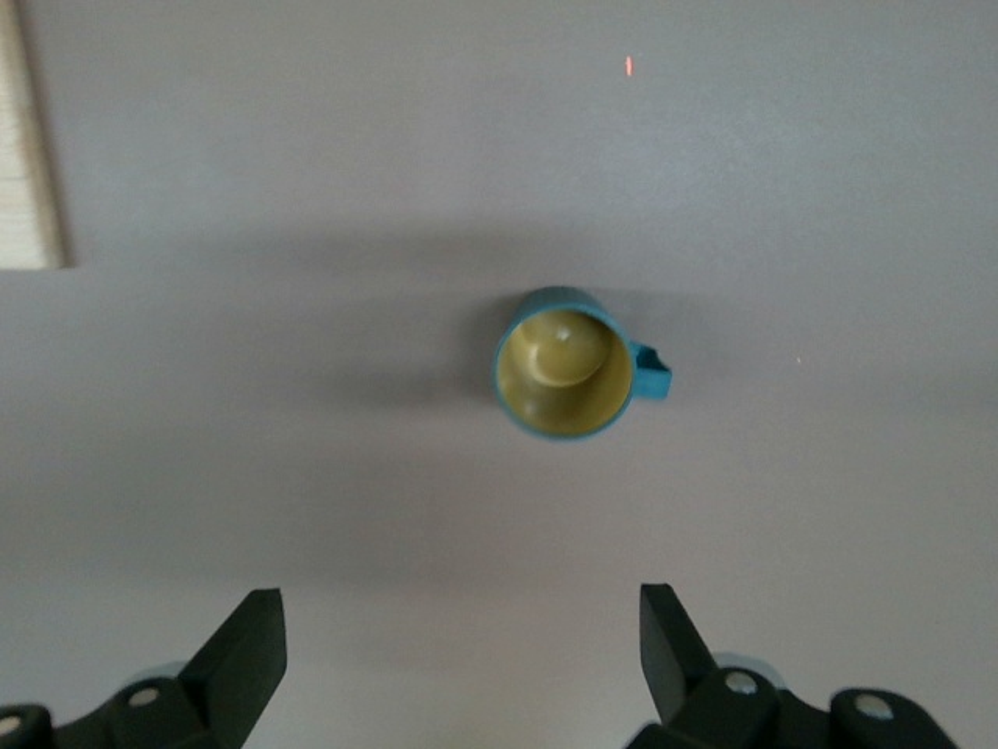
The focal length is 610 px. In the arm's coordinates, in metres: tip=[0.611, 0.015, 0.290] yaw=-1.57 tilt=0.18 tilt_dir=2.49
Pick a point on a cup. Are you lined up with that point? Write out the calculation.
Cup: at (569, 370)
Spot straight below the gripper: (527, 357)
Error right in the image: about 0.031 m
Error up in the image: about -0.009 m
Image right, in the arm's axes = (cos(yaw), sin(yaw)) = (cos(-1.57), sin(-1.57)) = (0.001, -1.000)
Image up, in the arm's axes = (-sin(yaw), cos(yaw)) = (1.000, 0.001)
Move = error right * image right + error up * image up = 0.031 * (0.001, -1.000) + (-0.009) * (1.000, 0.001) = (-0.009, -0.031) m
New position = tip + move = (0.611, 0.015) + (-0.009, -0.031) = (0.602, -0.016) m
Distance to move = sqrt((-0.009)^2 + (-0.031)^2) = 0.032 m
Lined up (within 0.02 m)? 0.032 >= 0.02, so no
